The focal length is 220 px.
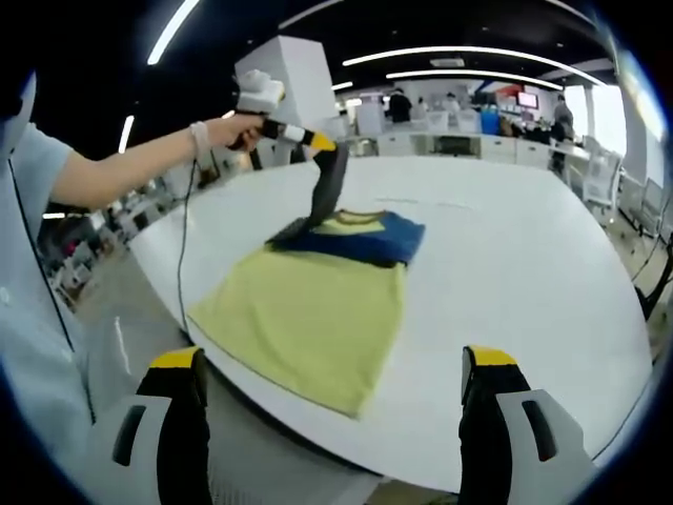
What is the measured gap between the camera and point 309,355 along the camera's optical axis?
260 millimetres

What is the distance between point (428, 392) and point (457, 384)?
0.112 ft

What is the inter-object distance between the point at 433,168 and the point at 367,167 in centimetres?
31.7

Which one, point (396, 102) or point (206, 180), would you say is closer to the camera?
point (396, 102)

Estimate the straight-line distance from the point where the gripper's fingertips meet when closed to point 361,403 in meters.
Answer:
0.122

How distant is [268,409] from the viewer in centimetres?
20.3

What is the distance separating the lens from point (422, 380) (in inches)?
7.84

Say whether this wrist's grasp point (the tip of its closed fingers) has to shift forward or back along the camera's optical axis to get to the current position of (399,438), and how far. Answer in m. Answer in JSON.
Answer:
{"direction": "forward", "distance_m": 0.024}

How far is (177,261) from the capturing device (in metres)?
0.599

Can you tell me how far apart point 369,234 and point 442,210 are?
8.09 inches

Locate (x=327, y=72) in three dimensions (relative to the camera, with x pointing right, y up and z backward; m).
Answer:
(-0.081, 2.920, -2.717)

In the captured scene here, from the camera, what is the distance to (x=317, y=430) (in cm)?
17.6

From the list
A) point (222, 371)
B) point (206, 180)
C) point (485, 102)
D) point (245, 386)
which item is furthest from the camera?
point (206, 180)

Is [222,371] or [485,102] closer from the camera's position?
[222,371]

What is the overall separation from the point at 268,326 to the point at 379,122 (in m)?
2.608

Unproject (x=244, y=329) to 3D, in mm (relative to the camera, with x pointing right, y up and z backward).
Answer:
(-138, -119, -316)

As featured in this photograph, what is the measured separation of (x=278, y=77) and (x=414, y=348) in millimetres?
3351

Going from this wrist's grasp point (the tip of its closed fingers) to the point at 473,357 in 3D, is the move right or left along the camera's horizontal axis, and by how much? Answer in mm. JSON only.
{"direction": "right", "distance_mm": 56}

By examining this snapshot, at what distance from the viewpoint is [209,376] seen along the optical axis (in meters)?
0.260

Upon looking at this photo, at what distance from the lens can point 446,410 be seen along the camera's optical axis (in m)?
0.161

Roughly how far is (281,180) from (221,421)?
1134mm

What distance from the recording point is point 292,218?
64.2 cm

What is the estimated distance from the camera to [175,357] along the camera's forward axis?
3.15 inches

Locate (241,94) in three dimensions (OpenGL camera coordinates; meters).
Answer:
(-0.147, 0.257, -0.270)

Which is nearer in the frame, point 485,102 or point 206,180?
point 485,102

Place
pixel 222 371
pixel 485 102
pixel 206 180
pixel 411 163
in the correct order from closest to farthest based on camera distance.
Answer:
pixel 222 371, pixel 411 163, pixel 485 102, pixel 206 180

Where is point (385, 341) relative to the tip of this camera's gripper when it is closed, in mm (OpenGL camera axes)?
(53, -52, -127)
